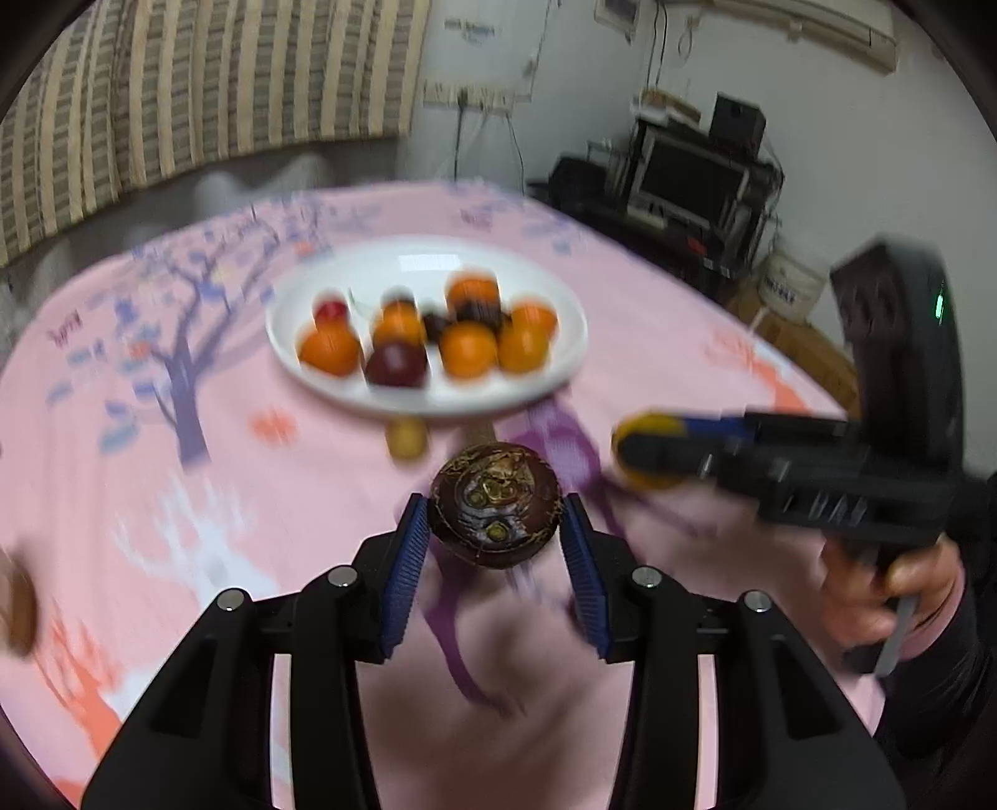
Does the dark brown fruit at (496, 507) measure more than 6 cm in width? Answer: nope
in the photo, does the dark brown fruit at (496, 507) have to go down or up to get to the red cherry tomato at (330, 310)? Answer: up
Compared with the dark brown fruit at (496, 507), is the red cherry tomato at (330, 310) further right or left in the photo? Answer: left
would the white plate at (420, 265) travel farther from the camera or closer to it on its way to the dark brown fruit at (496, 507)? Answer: closer
